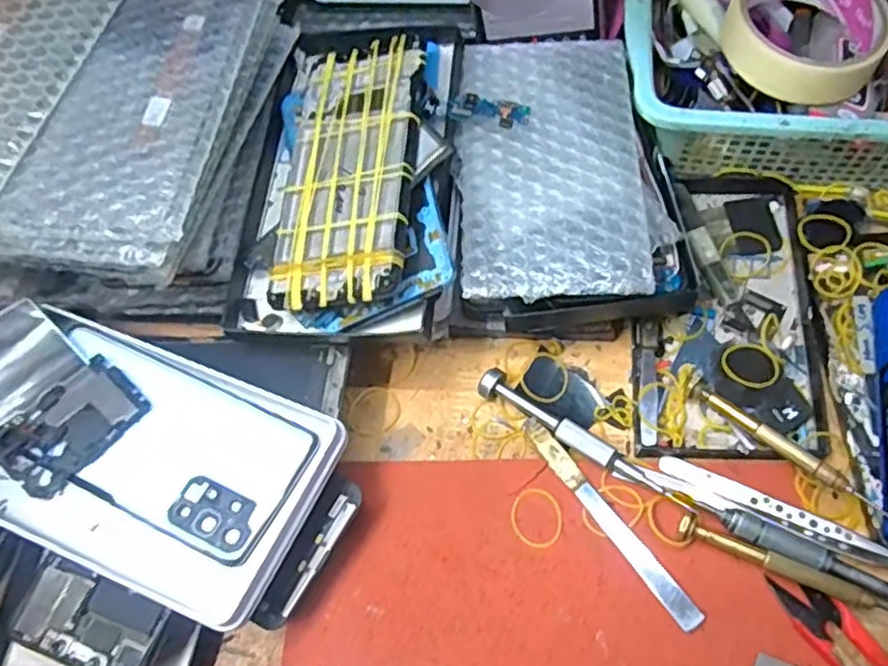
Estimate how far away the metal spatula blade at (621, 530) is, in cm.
34.4
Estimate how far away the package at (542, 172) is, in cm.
36.4
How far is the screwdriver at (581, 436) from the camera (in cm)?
35.9
